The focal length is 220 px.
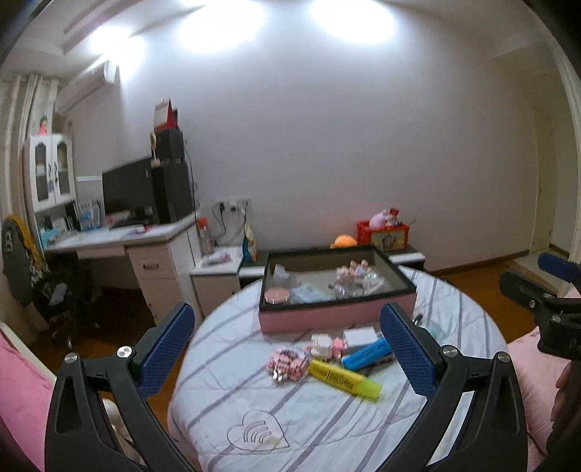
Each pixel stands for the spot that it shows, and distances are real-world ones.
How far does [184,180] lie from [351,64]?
143.7 cm

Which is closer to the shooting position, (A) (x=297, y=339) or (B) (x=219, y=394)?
(B) (x=219, y=394)

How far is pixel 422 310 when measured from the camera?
0.350 metres

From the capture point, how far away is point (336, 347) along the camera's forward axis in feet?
0.951

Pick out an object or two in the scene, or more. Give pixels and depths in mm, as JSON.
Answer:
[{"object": "striped white quilt", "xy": [327, 428], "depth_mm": 177}, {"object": "pink brick model", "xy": [289, 363], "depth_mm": 265}, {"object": "monitor", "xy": [127, 196], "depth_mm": 1299}, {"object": "yellow highlighter", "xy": [345, 376], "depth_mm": 233}, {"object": "rose-gold tin", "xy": [278, 294], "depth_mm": 376}, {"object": "blue highlighter", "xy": [367, 354], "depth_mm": 256}]

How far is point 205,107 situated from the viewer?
1286 millimetres

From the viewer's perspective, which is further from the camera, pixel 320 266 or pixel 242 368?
pixel 320 266

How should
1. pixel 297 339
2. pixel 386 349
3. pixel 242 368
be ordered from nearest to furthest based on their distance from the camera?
pixel 386 349 → pixel 242 368 → pixel 297 339

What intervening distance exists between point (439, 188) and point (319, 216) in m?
1.038

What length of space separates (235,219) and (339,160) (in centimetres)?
82.1

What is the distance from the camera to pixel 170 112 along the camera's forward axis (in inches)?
43.53

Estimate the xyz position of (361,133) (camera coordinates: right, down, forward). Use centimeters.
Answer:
(52.4, -72.7, 134.9)

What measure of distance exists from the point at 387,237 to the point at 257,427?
4.514 ft

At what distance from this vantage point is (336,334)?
0.336m

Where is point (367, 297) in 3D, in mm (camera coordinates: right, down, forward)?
(135, 97, 340)

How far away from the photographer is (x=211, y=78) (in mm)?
1221

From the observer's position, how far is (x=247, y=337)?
346 mm

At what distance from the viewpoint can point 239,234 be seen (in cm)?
155.0
